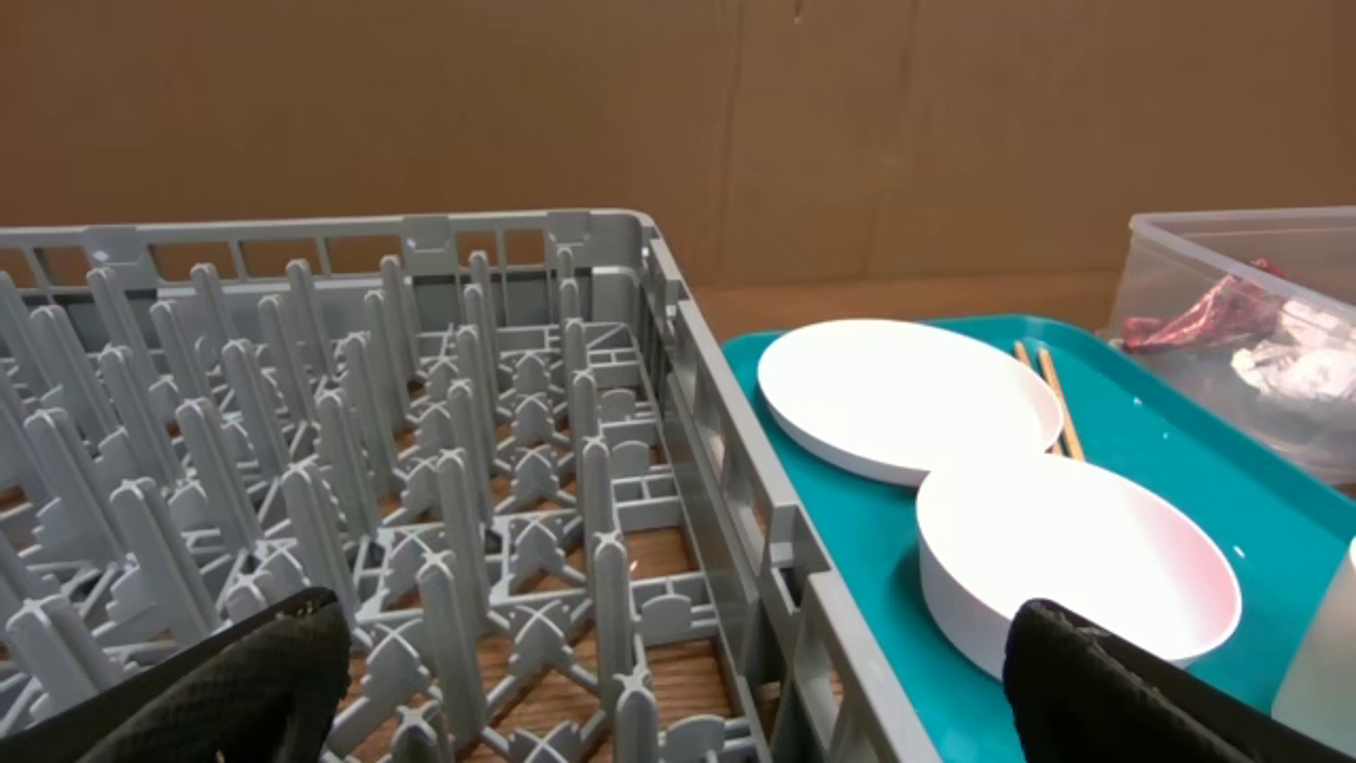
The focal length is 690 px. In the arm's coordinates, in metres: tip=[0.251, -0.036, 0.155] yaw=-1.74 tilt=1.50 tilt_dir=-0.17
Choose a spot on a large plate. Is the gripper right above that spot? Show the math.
Large plate: at (912, 399)
Where the gripper would land: below the picture
Error right in the picture ≈ 0.158 m
Error up in the picture ≈ 0.324 m
Picture right, in the arm's axes = (cos(yaw), sin(yaw)) = (cos(-1.74), sin(-1.74)) = (-0.168, -0.986)
Picture up, in the arm's axes = (-sin(yaw), cos(yaw)) = (0.986, -0.168)
Move = error right * picture right + error up * picture up = 0.158 * (-0.168, -0.986) + 0.324 * (0.986, -0.168) = (0.293, -0.210) m
Target = tip + move = (0.251, -0.036) + (0.293, -0.210) = (0.544, -0.246) m
Length of the move = sqrt(0.293^2 + (-0.210)^2) = 0.360 m
Lined up (within 0.02 m)? 0.360 >= 0.02, so no
